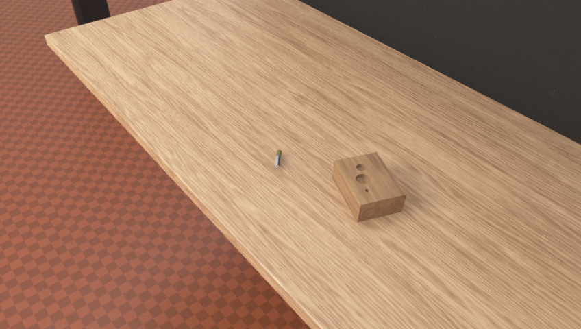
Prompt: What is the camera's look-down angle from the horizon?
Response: approximately 42°

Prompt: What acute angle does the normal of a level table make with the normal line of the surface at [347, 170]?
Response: approximately 0°

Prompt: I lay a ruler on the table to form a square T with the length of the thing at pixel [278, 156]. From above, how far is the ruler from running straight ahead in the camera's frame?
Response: approximately 86°

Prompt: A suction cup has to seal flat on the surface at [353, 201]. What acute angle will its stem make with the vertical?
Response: approximately 90°

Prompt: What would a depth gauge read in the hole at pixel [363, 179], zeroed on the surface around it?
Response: approximately 0.8 cm

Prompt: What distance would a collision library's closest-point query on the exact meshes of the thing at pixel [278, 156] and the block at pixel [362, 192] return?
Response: approximately 9.6 cm

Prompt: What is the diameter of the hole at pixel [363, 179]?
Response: approximately 2.4 cm

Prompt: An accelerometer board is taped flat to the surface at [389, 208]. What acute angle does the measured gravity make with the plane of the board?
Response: approximately 0°

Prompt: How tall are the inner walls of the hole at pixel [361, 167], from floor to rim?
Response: approximately 0.7 cm

